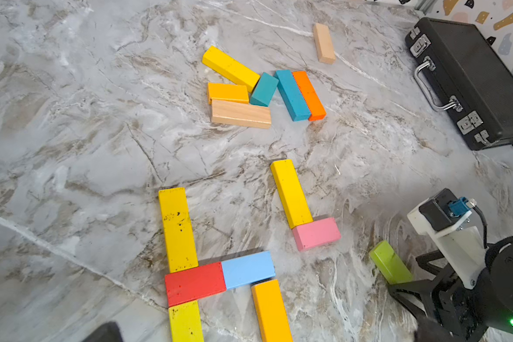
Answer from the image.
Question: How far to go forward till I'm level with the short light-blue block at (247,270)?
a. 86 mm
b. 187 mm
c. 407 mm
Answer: b

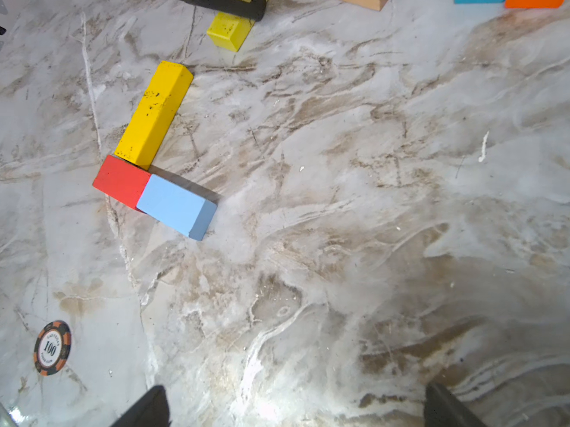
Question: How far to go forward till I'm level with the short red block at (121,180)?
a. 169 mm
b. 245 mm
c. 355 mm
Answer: a

